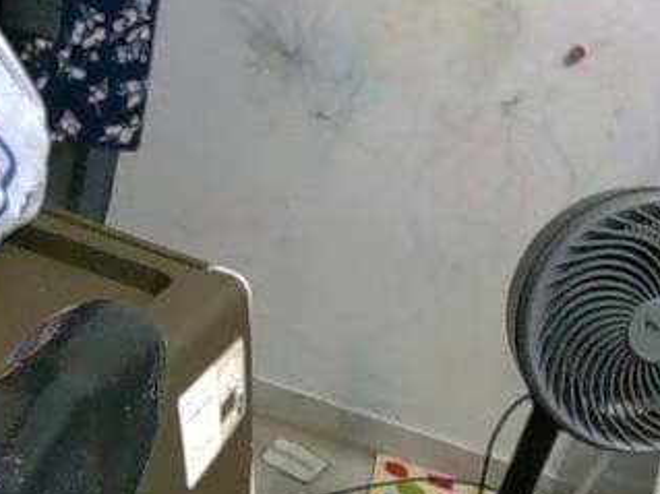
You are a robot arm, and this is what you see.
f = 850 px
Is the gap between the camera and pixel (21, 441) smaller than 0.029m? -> no
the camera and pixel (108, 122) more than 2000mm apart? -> no
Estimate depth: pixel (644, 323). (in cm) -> 78.4cm
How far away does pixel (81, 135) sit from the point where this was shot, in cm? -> 132.0cm
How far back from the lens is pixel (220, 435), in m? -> 0.480m
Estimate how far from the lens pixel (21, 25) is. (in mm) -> 949mm
